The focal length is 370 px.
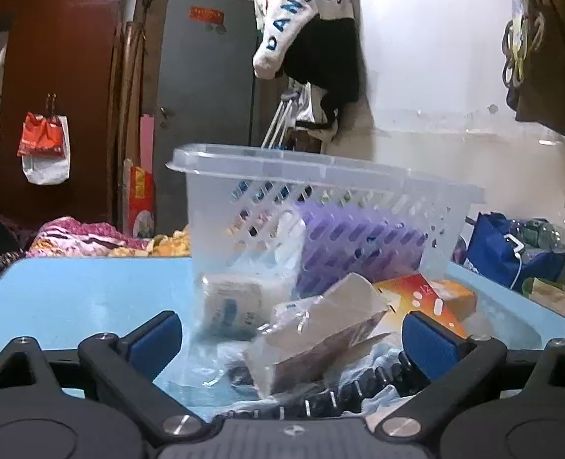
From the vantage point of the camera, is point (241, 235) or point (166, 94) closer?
point (241, 235)

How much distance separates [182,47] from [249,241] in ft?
8.681

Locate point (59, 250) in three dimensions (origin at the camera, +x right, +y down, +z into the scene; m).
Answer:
(-0.709, 0.066, 1.027)

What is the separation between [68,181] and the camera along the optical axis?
6.922 feet

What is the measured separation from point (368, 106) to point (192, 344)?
138.6cm

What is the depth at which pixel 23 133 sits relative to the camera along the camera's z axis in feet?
6.114

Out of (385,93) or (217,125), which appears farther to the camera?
(217,125)

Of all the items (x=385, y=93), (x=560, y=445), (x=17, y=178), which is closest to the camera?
(x=560, y=445)

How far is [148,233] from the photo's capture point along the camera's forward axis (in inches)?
102.03

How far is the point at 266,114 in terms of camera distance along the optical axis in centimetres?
277.9

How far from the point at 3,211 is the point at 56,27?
1255 millimetres

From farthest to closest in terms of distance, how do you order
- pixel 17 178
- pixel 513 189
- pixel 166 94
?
pixel 166 94 > pixel 17 178 > pixel 513 189

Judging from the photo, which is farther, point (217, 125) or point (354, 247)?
point (217, 125)

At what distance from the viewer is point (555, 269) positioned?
676mm

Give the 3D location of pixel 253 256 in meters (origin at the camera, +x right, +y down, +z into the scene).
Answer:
(-0.023, 0.021, 0.295)

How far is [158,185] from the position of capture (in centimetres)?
265.4

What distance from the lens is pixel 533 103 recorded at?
56.6 cm

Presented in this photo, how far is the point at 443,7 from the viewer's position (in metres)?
1.005

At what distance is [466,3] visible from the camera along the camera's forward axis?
0.914 m

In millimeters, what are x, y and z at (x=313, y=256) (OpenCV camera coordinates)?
(26, 22, 303)

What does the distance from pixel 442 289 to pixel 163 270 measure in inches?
10.90

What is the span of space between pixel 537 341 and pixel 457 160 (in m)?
0.871

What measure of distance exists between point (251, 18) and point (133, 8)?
37.61 inches
